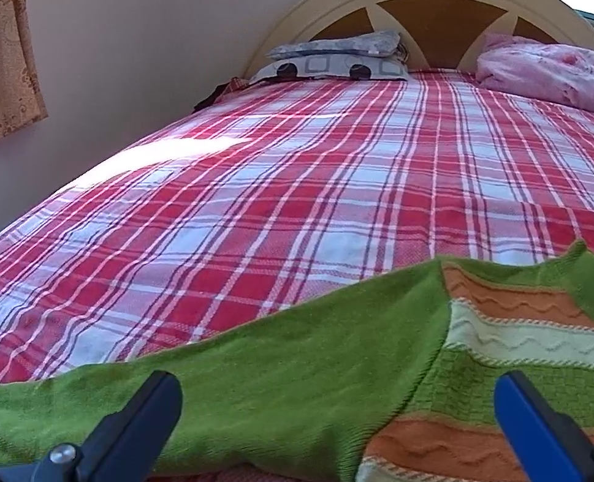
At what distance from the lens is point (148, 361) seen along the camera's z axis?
23.6cm

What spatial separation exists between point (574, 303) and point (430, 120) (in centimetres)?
56.6

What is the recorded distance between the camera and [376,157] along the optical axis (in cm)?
52.4

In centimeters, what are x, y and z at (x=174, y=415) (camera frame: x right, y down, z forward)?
(-3.8, 5.2, 10.0)

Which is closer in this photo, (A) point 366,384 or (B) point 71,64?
(A) point 366,384

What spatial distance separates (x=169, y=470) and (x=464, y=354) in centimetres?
17.9

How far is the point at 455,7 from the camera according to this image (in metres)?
1.241

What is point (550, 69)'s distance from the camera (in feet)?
3.076

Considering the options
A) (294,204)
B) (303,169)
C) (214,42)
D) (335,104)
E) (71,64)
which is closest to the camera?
(294,204)

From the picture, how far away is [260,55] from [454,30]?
2.951ft

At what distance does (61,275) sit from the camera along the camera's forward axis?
35.3cm

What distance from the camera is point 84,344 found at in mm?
261

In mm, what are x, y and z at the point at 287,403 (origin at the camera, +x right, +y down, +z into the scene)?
(-7, 89, 193)

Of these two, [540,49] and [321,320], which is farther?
[540,49]

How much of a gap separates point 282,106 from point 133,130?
1043 millimetres

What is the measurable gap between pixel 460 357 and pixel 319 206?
0.779 feet

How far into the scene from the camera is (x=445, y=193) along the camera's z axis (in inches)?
15.83

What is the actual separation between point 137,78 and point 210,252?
1641mm

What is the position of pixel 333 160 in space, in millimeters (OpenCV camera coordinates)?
(51, -115, 523)

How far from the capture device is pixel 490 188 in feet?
1.359

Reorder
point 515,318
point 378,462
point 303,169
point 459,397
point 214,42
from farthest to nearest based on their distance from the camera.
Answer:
1. point 214,42
2. point 303,169
3. point 515,318
4. point 459,397
5. point 378,462

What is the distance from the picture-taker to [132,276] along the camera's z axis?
0.335 metres

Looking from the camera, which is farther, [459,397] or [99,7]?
[99,7]
